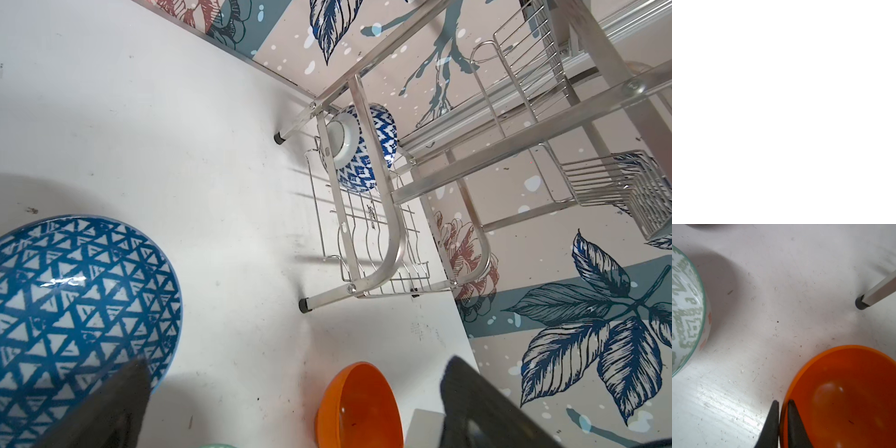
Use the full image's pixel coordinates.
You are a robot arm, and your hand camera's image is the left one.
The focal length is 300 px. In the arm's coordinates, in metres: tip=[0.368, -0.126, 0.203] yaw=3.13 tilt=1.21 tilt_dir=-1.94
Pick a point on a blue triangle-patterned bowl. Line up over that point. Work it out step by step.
Blue triangle-patterned bowl: pixel (51, 326)
Going straight down, the gripper lands at: (101, 401)
Gap right in the image ≈ -0.045 m
Gap up in the image ≈ 0.037 m
Image right, in the arm's axes = (cos(yaw), sin(yaw)) = (cos(3.13), sin(3.13)) = (-1.000, 0.012)
Image up, in the arm's axes = (-sin(yaw), cos(yaw)) = (-0.012, -1.000)
Move = gap right × image right + gap up × image up = -0.045 × (-1.000, 0.012) + 0.037 × (-0.012, -1.000) = (0.045, -0.038) m
Target = tip + move = (0.368, -0.126) + (0.045, -0.038) = (0.413, -0.164) m
Distance to move = √(0.045² + (-0.038)²) = 0.059 m
Lined up to begin with (within 0.02 m)? 0.059 ≥ 0.02, so no
